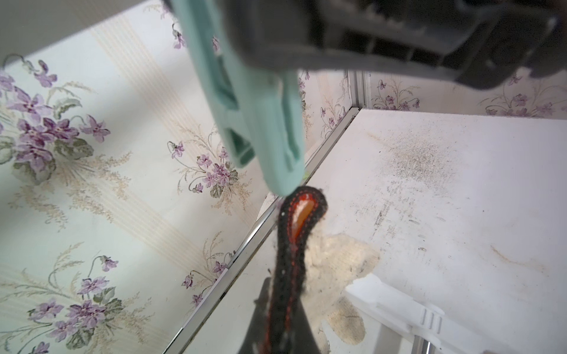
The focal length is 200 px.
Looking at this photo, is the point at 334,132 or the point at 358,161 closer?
the point at 358,161

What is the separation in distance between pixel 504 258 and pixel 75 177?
49.2 cm

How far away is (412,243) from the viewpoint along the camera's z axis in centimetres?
27.4

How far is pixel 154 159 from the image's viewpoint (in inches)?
10.45

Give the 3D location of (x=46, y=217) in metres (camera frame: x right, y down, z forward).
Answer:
(-0.242, 0.041, 0.205)

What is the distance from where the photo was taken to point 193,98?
283 mm

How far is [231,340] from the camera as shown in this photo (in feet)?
0.900

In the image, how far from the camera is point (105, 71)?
212mm

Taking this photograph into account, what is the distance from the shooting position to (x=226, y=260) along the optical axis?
0.374 meters

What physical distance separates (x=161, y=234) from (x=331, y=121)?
44.8 centimetres

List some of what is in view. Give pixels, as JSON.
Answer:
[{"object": "beige glove", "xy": [337, 260]}]

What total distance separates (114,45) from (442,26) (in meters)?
0.287

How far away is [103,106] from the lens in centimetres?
21.7

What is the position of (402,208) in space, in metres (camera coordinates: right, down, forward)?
(0.193, 0.050, 0.312)

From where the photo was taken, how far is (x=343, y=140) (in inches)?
18.43

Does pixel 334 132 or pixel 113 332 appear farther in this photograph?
pixel 334 132

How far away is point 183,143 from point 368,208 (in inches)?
12.04
